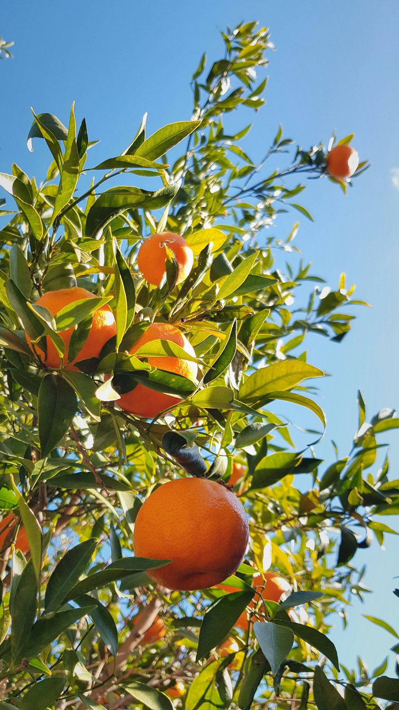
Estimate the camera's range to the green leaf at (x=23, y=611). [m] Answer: 0.438 metres
